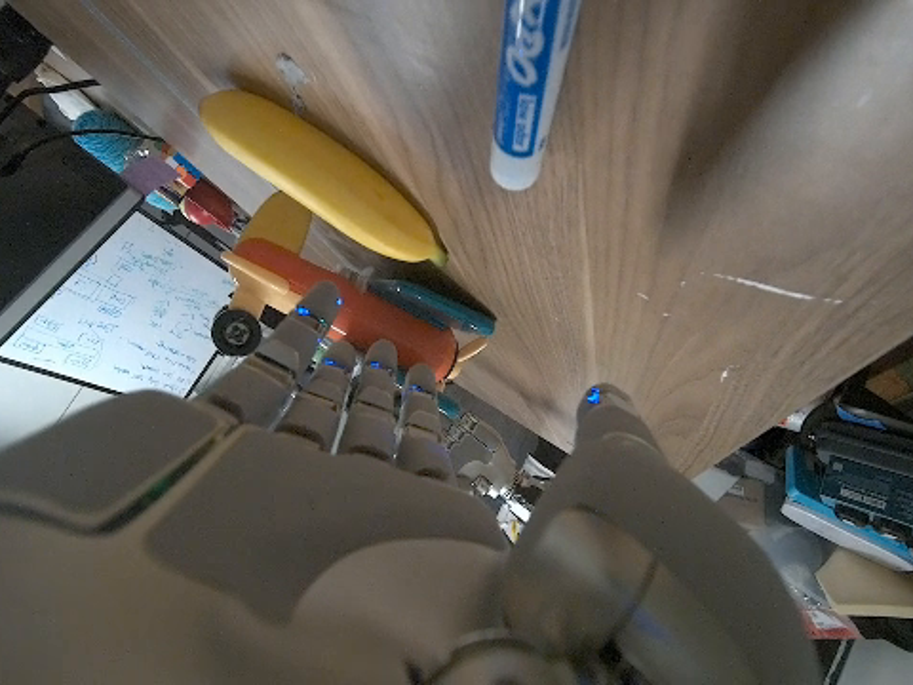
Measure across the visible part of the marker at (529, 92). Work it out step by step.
Real size ~ 1.5 cm
Endpoints: (498, 88), (556, 97)
Size in pixels = sqrt((556 - 498)**2 + (97 - 88)**2) = 59 px
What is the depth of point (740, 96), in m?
0.10
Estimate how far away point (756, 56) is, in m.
0.09
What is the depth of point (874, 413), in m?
0.93
